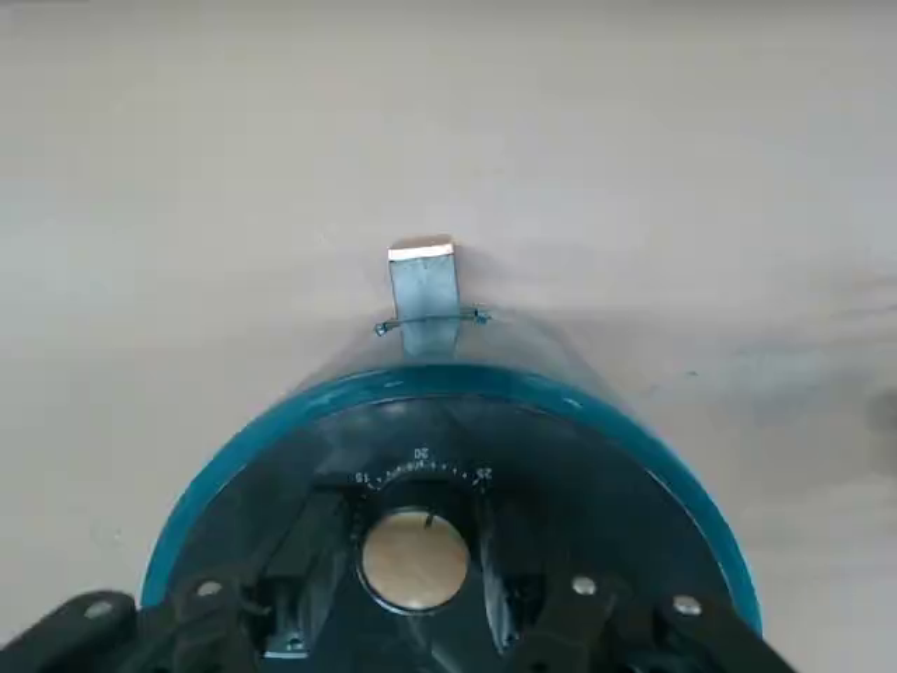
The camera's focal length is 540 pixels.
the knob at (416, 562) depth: 150 mm.
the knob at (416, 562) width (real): 30 mm.
